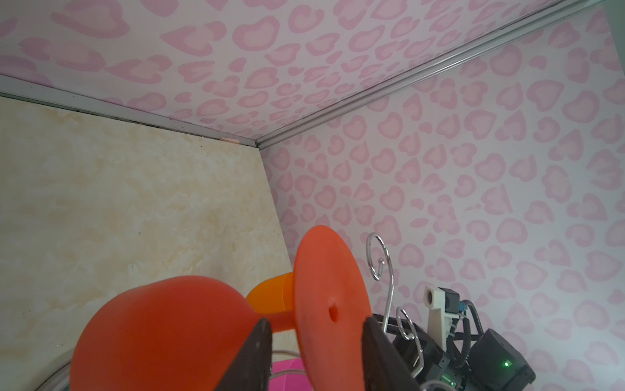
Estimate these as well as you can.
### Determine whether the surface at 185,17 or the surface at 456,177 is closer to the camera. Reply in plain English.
The surface at 185,17 sits closer.

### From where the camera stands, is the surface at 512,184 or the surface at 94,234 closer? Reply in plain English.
Should be the surface at 94,234.

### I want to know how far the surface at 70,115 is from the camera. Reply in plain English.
It's roughly 33.3cm from the lens.

